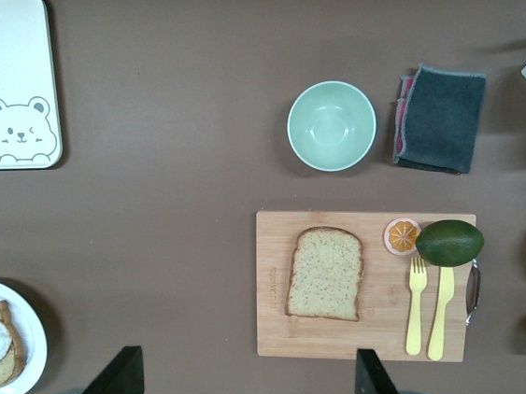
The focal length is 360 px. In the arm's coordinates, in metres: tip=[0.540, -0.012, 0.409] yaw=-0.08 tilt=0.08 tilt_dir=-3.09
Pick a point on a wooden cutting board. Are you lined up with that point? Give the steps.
Wooden cutting board: at (296, 336)
Spot straight below the gripper: (288, 231)
Error right in the image ≈ 0.010 m
Error up in the image ≈ -0.174 m
Image right, in the arm's axes = (cos(yaw), sin(yaw)) = (cos(-0.08), sin(-0.08)) = (0.997, -0.080)
Image up, in the arm's axes = (-sin(yaw), cos(yaw)) = (0.080, 0.997)
Move = error right × image right + error up × image up = 0.010 × (0.997, -0.080) + (-0.174) × (0.080, 0.997) = (-0.004, -0.174) m
New position = tip + move = (0.540, -0.012) + (-0.004, -0.174) = (0.536, -0.186) m
Length of the move = √((-0.004)² + (-0.174)²) = 0.174 m
Lined up (within 0.02 m)? 0.174 ≥ 0.02, so no
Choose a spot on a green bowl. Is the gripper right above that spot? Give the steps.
Green bowl: at (332, 121)
Spot straight below the gripper: (288, 231)
Error right in the image ≈ 0.065 m
Error up in the image ≈ 0.163 m
Image right, in the arm's axes = (cos(yaw), sin(yaw)) = (cos(-0.08), sin(-0.08)) = (0.997, -0.080)
Image up, in the arm's axes = (-sin(yaw), cos(yaw)) = (0.080, 0.997)
Move = error right × image right + error up × image up = 0.065 × (0.997, -0.080) + 0.163 × (0.080, 0.997) = (0.078, 0.157) m
New position = tip + move = (0.540, -0.012) + (0.078, 0.157) = (0.618, 0.145) m
Length of the move = √(0.078² + 0.157²) = 0.175 m
Lined up (within 0.02 m)? 0.175 ≥ 0.02, so no
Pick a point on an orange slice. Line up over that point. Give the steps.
Orange slice: at (400, 233)
Spot straight below the gripper: (288, 231)
Error right in the image ≈ 0.168 m
Error up in the image ≈ -0.005 m
Image right, in the arm's axes = (cos(yaw), sin(yaw)) = (cos(-0.08), sin(-0.08)) = (0.997, -0.080)
Image up, in the arm's axes = (-sin(yaw), cos(yaw)) = (0.080, 0.997)
Move = error right × image right + error up × image up = 0.168 × (0.997, -0.080) + (-0.005) × (0.080, 0.997) = (0.167, -0.018) m
New position = tip + move = (0.540, -0.012) + (0.167, -0.018) = (0.707, -0.030) m
Length of the move = √(0.167² + (-0.018)²) = 0.168 m
Already lined up (within 0.02 m)? 0.168 ≥ 0.02, so no
